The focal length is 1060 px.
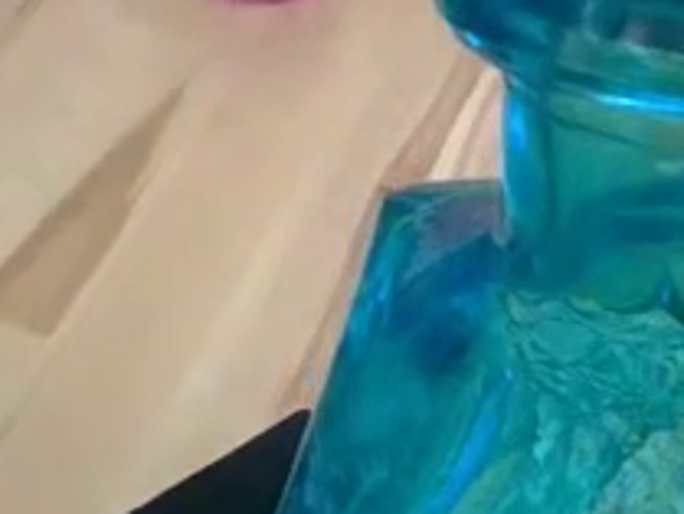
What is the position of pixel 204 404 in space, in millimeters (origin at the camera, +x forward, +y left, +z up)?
(384, 45, -51)

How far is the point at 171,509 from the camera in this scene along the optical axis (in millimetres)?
83

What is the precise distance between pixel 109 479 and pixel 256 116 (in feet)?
0.496

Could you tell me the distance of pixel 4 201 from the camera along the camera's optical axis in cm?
42.7

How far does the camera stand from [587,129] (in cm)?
6.7

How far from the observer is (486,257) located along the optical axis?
8.2 centimetres

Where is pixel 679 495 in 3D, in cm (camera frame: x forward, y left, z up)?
(6.6, -2.2, -1.6)

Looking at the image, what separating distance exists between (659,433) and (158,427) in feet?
1.075

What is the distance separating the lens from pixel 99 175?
43.0 cm

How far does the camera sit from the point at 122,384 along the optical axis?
0.391 meters

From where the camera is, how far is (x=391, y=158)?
0.426 metres

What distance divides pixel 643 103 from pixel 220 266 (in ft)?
1.152

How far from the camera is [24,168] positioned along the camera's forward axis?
43.4 centimetres

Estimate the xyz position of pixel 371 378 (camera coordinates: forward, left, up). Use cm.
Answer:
(8.2, -0.3, -0.9)

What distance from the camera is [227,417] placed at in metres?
0.382

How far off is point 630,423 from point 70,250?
0.366m

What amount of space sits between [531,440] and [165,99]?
39.1cm
